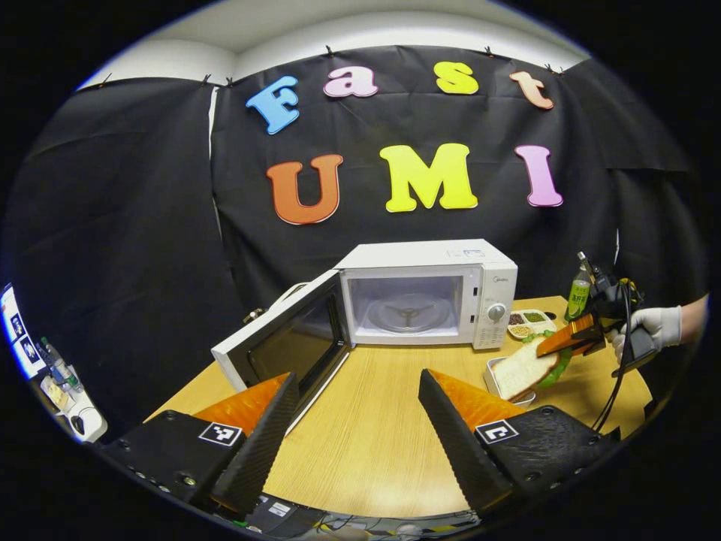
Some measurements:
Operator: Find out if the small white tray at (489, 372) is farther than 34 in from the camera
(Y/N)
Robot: N
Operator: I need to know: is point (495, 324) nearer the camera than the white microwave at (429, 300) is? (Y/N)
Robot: Y
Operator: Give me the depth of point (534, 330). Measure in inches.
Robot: 20.2
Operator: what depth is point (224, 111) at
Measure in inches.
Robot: 29.1
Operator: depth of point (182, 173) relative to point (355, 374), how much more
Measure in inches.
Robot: 7.1
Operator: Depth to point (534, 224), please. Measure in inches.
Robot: 28.3
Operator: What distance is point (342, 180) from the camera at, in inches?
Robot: 32.9
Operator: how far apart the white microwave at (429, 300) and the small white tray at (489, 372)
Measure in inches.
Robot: 13.0
